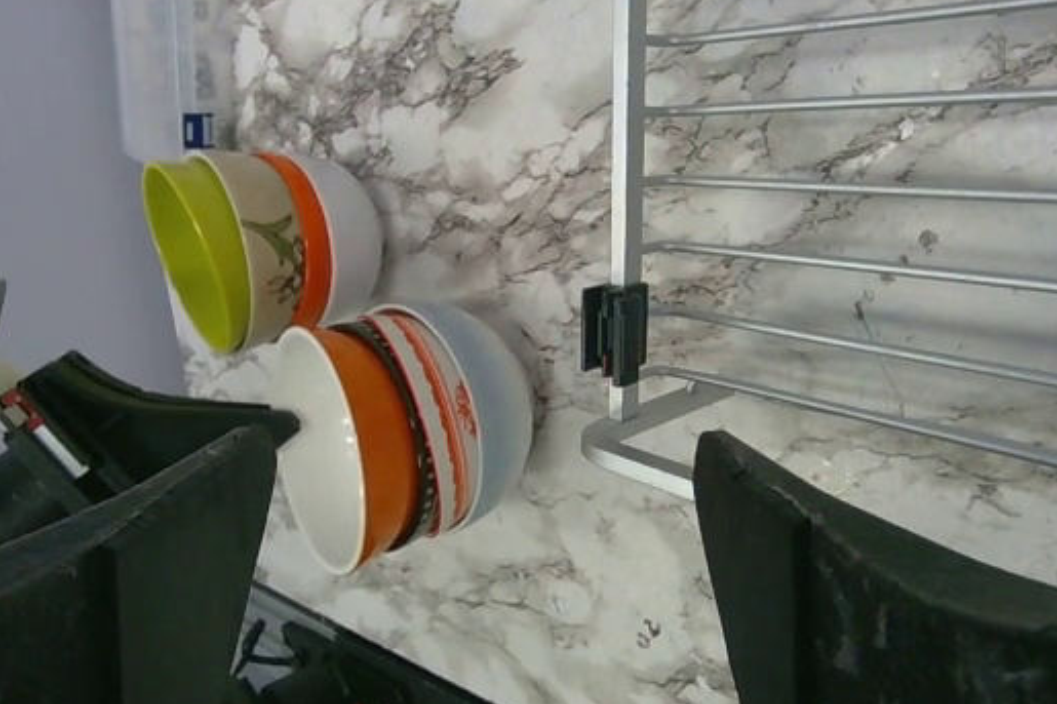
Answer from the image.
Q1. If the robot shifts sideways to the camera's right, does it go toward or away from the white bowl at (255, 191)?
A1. away from

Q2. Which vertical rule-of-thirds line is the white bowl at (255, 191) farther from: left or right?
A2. right

